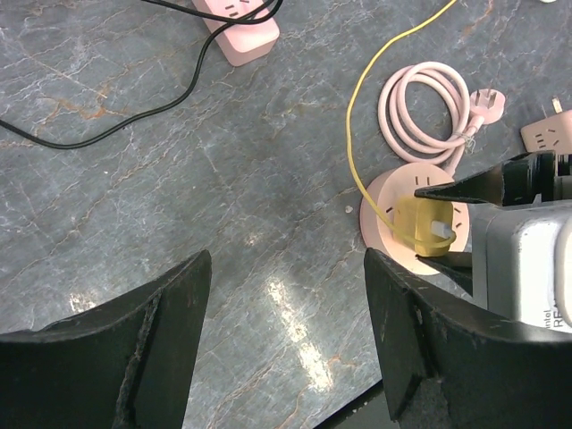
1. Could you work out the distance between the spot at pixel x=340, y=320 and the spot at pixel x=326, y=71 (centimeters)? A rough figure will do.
That's roughly 23 cm.
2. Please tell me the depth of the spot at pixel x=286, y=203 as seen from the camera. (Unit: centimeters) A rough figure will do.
30 cm or so.
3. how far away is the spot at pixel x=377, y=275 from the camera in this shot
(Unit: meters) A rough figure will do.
Approximately 0.13 m.
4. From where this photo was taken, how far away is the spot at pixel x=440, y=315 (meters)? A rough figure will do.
I'd estimate 0.08 m.
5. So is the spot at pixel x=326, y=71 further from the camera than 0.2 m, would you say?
Yes.
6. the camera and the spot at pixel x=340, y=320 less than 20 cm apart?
No.
